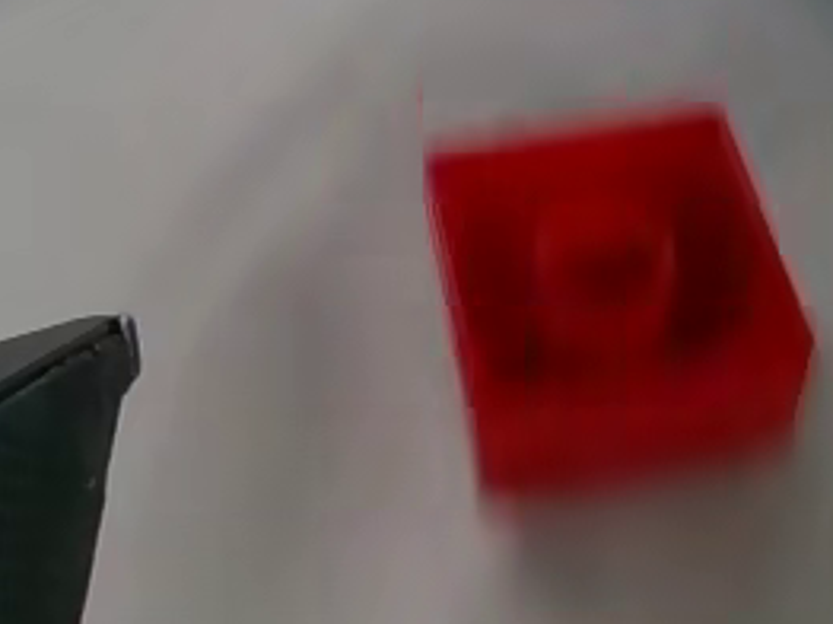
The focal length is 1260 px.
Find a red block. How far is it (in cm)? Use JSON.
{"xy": [634, 335], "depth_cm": 11.5}
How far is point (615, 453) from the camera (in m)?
0.119
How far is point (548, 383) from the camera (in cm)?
11.3
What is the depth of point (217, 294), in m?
0.135
